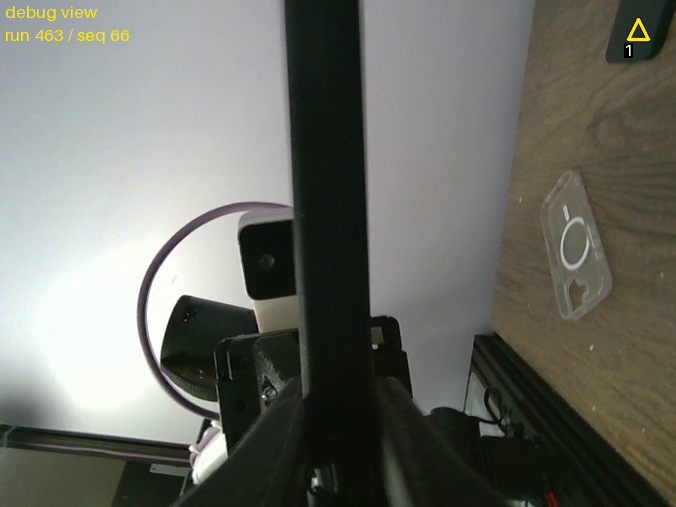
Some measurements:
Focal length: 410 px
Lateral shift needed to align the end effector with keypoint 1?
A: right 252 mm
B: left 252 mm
A: right 252 mm
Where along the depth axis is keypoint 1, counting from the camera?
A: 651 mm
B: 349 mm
B: 349 mm
